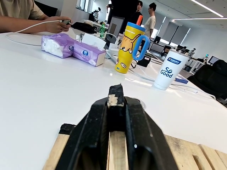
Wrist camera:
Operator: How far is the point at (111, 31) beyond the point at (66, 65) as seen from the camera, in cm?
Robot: around 55.2 centimetres
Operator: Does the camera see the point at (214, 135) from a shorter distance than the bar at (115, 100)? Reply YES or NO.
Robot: NO
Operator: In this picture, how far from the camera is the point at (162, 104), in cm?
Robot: around 38.6 centimetres
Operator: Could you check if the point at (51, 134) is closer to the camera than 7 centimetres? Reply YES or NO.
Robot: NO
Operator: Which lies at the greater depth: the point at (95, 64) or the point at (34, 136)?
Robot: the point at (95, 64)
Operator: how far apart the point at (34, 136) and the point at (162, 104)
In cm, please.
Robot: around 37.0 centimetres
